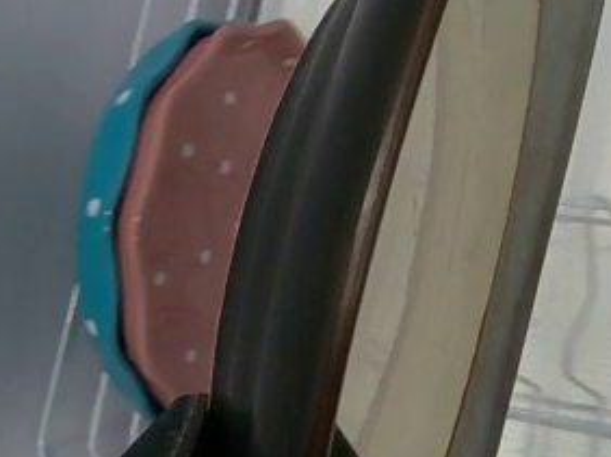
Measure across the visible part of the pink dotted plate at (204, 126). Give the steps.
Physical size ≈ 15.5 cm
Edge pixels: (142, 373), (239, 25)
Size in the image = √((239 - 142)² + (373 - 25)²) = 361 px
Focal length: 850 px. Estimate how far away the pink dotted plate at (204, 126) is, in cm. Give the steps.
Distance = focal length × physical size / size in the image = 850 × 15.5 / 361 = 36.5 cm
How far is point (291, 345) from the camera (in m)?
0.10
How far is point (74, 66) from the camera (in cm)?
44.8
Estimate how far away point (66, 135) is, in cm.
44.8
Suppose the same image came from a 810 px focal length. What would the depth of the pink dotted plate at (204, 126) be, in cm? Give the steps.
Distance = focal length × physical size / size in the image = 810 × 15.5 / 361 = 34.8 cm
